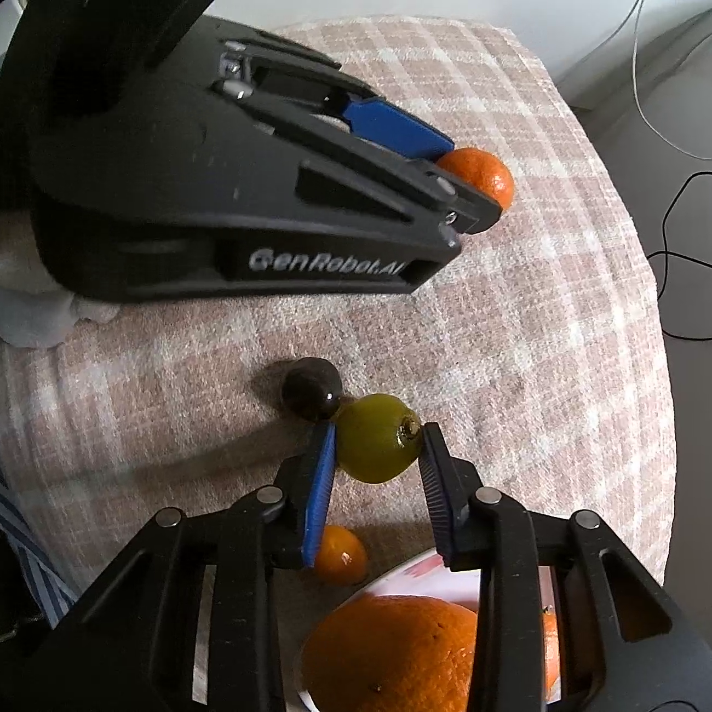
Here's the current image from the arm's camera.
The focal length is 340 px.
With an aperture of 0.01 metres, is the gripper wide enough for the dark fruit near (311, 395)?
1. No
2. Yes
=> 1
Relative to the green fruit near (379, 438), how far left/right, up/down and forward/back is the dark fruit near (311, 395), using the camera's directions?
1. 0.024 metres to the left; 0.013 metres up; 0.011 metres forward
2. 0.024 metres to the right; 0.013 metres up; 0.011 metres forward
=> 1
